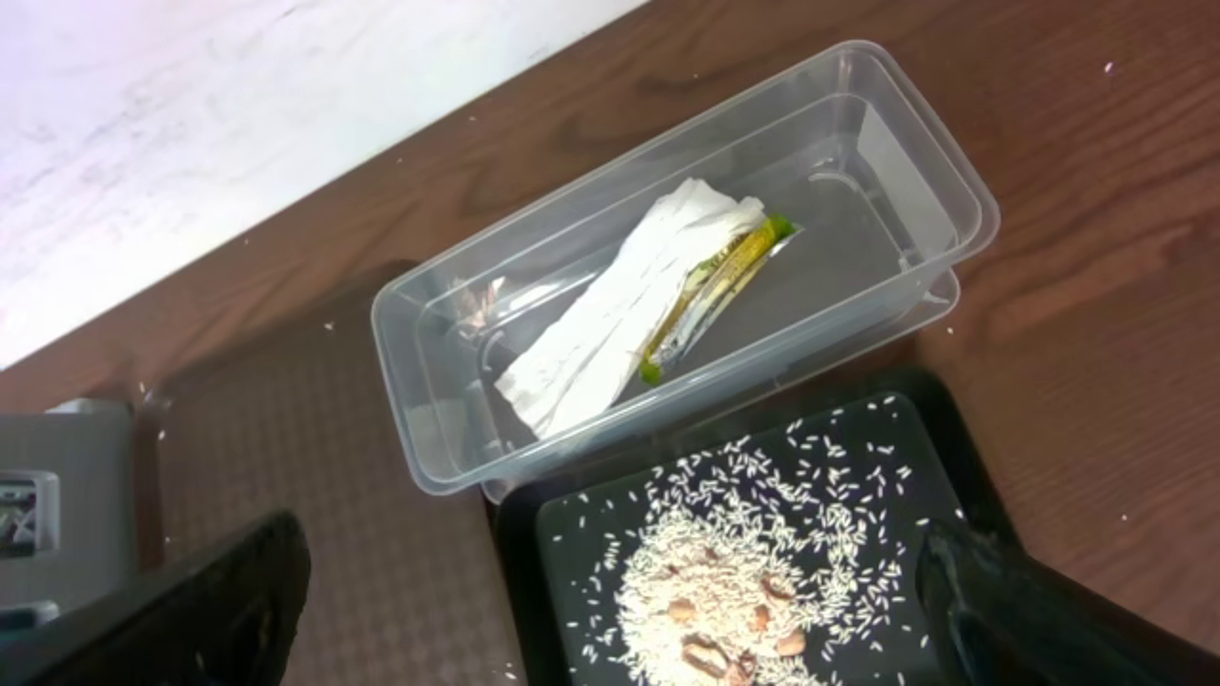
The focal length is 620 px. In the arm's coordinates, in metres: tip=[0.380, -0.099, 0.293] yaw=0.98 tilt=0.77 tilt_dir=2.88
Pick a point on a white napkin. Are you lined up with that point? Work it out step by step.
White napkin: at (561, 383)
Going straight down, the gripper lands at: (757, 536)
Offset right in the picture ≈ -0.118 m
Offset up in the picture ≈ 0.095 m
Picture right, in the arm's axes = (cos(yaw), sin(yaw)) = (cos(0.98), sin(0.98)) = (0.557, 0.830)
Picture up, in the arm's axes = (-sin(yaw), cos(yaw)) = (-0.830, 0.557)
Move = offset right × picture right + offset up × picture up = -0.118 × (0.557, 0.830) + 0.095 × (-0.830, 0.557) = (-0.145, -0.045) m
Target = tip + move = (0.380, -0.099) + (-0.145, -0.045) = (0.235, -0.144) m
Length of the move = √((-0.145)² + (-0.045)²) = 0.152 m
Lined up (within 0.02 m)? 0.152 ≥ 0.02, so no
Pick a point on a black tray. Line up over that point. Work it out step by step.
Black tray: at (917, 425)
Going straight down, the gripper lands at: (757, 536)
Offset right in the picture ≈ 0.095 m
Offset up in the picture ≈ 0.061 m
Picture right, in the arm's axes = (cos(yaw), sin(yaw)) = (cos(0.98), sin(0.98)) = (0.557, 0.830)
Picture up, in the arm's axes = (-sin(yaw), cos(yaw)) = (-0.830, 0.557)
Move = offset right × picture right + offset up × picture up = 0.095 × (0.557, 0.830) + 0.061 × (-0.830, 0.557) = (0.002, 0.113) m
Target = tip + move = (0.380, -0.099) + (0.002, 0.113) = (0.382, 0.014) m
Length of the move = √(0.002² + 0.113²) = 0.113 m
Lined up before the move (within 0.02 m)? 0.113 ≥ 0.02, so no
